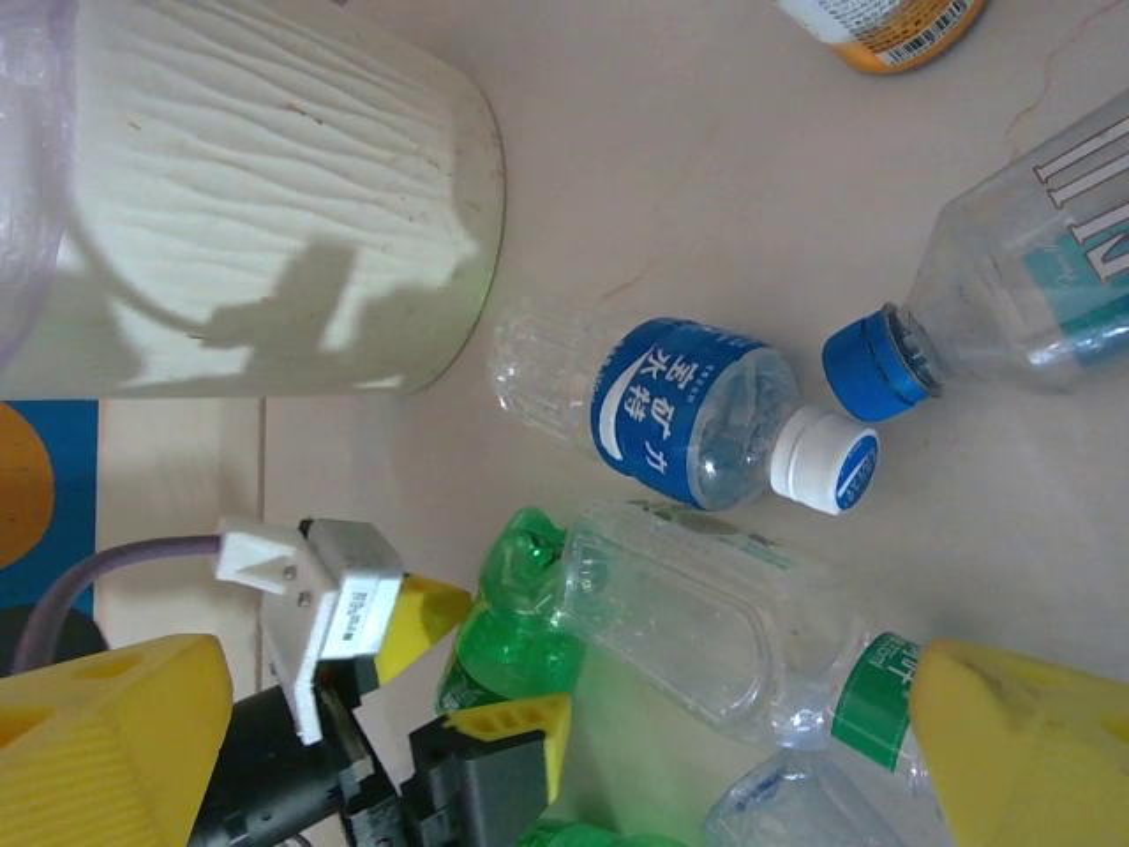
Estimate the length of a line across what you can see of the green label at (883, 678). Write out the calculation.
Actual span ≈ 3.5 cm
Endpoints: (861, 752), (897, 635)
Span in the image = √((897 - 861)² + (752 - 635)²) = 122 px
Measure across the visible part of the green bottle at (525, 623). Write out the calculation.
Actual span ≈ 5.2 cm
Endpoints: (473, 605), (583, 643)
Span in the image = √((583 - 473)² + (643 - 605)²) = 116 px
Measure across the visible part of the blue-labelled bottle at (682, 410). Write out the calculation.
Actual span ≈ 5.9 cm
Endpoints: (660, 491), (705, 326)
Span in the image = √((705 - 660)² + (491 - 326)²) = 171 px
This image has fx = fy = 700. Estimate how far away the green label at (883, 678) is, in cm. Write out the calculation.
Depth = focal length × actual span / span in the image = 700 × 3.5 / 122 = 20.1 cm
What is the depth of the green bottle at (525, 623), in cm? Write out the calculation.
Depth = focal length × actual span / span in the image = 700 × 5.2 / 116 = 31.4 cm
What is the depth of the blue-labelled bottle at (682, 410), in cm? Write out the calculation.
Depth = focal length × actual span / span in the image = 700 × 5.9 / 171 = 24.2 cm
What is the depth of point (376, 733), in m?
0.491
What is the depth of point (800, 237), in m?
0.261
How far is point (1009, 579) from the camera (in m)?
0.207
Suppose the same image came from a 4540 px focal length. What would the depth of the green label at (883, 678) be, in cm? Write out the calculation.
Depth = focal length × actual span / span in the image = 4540 × 3.5 / 122 = 130.2 cm
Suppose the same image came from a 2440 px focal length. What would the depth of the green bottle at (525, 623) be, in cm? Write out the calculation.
Depth = focal length × actual span / span in the image = 2440 × 5.2 / 116 = 109.4 cm
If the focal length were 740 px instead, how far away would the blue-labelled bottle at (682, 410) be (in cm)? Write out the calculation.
Depth = focal length × actual span / span in the image = 740 × 5.9 / 171 = 25.5 cm
